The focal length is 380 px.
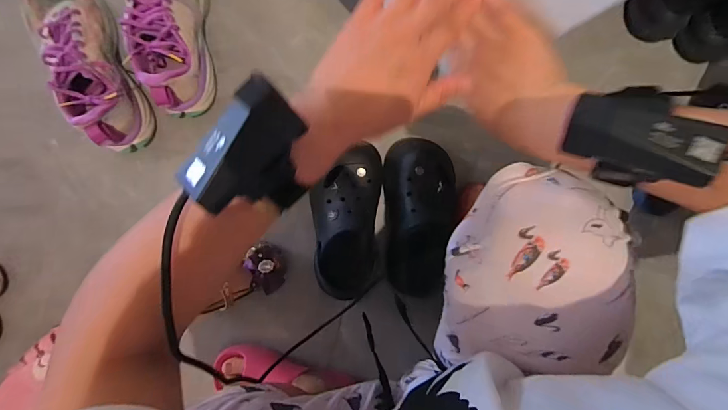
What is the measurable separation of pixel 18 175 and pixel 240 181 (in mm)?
582

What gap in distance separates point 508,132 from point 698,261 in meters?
0.143

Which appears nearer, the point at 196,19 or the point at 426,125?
the point at 196,19

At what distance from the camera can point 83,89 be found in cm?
51.0

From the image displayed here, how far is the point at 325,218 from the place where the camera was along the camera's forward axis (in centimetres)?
57.4

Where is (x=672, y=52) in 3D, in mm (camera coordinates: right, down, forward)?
(552, -274, 679)

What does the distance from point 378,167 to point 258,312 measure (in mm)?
313

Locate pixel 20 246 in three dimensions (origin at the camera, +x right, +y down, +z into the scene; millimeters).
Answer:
(-538, 65, 580)

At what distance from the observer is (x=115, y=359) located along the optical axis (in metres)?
0.222

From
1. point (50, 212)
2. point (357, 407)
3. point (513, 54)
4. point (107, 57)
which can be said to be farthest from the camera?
point (50, 212)

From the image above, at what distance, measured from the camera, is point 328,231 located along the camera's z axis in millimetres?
555

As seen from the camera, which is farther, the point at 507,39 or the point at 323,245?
the point at 323,245

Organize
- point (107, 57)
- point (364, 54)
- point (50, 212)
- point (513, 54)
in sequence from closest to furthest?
point (364, 54) → point (513, 54) → point (107, 57) → point (50, 212)

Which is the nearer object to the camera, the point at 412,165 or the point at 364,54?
the point at 364,54

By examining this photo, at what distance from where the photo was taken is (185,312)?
251mm

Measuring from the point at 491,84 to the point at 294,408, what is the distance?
32.7cm

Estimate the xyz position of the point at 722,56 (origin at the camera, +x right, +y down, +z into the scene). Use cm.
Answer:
(62.3, -25.9, 66.2)

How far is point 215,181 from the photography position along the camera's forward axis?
0.196 meters

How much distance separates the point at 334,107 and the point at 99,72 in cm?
41.8

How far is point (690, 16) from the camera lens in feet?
2.080

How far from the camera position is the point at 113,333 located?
0.218m

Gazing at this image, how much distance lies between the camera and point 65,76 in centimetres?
47.8

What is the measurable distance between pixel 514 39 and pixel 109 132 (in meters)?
0.506
